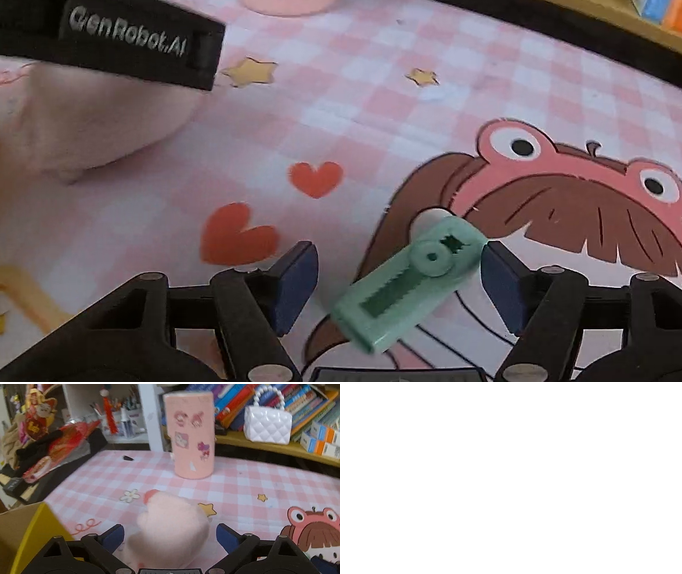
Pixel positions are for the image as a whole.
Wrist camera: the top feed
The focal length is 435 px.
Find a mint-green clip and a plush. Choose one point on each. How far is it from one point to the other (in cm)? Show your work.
Mint-green clip: pixel (407, 287), depth ≈ 14.8 cm
Plush: pixel (105, 127), depth ≈ 16.3 cm
Difference across the image ≈ 14.6 cm
Depth difference = 16.3 − 14.8 = 1.5 cm
Straight-line distance = √(difference across the image² + depth difference²) = √(14.6² + 1.5²) = 14.7 cm
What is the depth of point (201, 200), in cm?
18.2
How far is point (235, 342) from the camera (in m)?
0.064
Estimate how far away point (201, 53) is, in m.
0.103
